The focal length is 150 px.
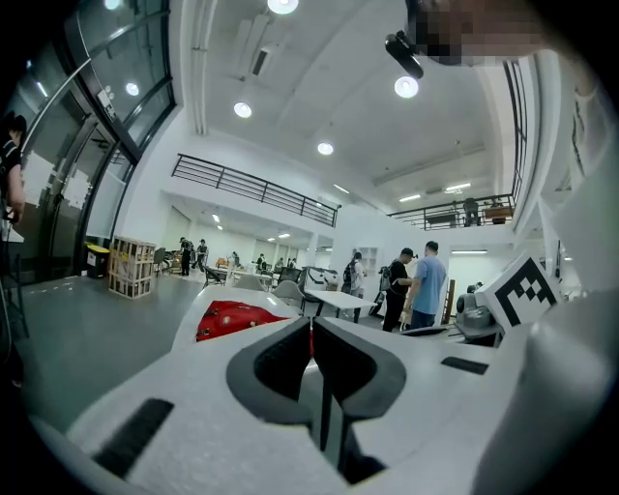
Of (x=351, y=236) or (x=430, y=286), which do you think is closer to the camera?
(x=430, y=286)

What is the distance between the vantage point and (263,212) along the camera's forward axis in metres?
4.622

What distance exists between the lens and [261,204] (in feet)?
15.085

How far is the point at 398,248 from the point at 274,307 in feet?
11.557

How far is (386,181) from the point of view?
6.145 m

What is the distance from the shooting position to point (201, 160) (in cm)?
360.7

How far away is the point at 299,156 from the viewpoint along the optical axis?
5233mm

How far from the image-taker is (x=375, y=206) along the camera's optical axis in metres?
7.125

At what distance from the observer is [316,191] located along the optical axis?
233.54 inches

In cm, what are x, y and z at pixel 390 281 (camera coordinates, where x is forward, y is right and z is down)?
(206.8, 123.5, 54.3)

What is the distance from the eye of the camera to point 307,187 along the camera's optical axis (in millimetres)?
5688

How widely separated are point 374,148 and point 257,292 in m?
6.198

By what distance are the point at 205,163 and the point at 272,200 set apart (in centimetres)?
256.2

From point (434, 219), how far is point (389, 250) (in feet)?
8.248

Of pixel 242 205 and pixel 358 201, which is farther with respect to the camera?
pixel 358 201

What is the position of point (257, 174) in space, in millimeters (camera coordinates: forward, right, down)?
(4638, -1843, -2538)

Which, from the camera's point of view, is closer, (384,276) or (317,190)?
(384,276)

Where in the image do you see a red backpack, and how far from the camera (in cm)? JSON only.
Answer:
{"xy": [229, 316], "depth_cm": 45.3}
